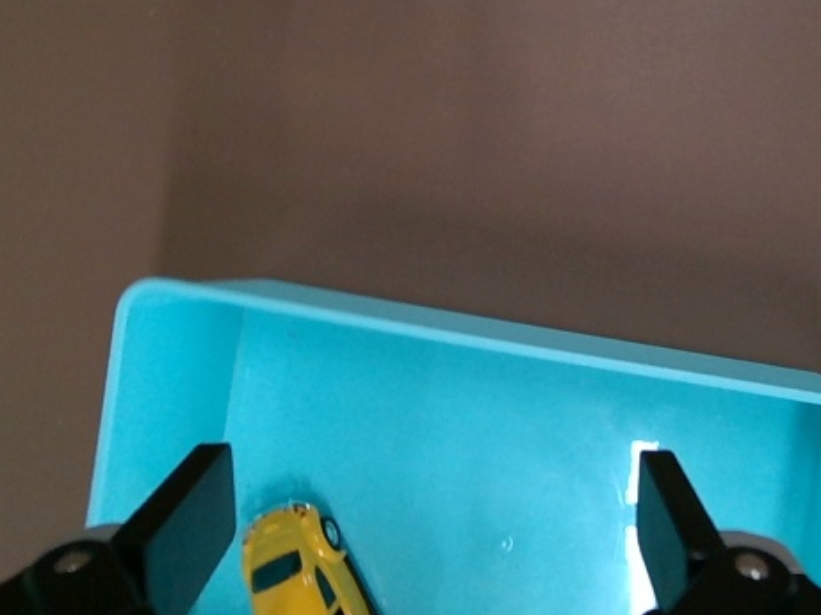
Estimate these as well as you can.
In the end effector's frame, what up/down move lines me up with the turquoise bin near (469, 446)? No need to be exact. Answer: 8 cm down
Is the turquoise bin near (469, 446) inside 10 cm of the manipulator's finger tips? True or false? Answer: false
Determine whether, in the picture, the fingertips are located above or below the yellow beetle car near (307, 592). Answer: above
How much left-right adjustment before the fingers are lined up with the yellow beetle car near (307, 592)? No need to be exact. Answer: 7 cm to the left
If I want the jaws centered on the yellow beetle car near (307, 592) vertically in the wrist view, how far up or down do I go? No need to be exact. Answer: 13 cm down
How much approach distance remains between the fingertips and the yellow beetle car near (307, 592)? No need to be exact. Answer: ~14 cm
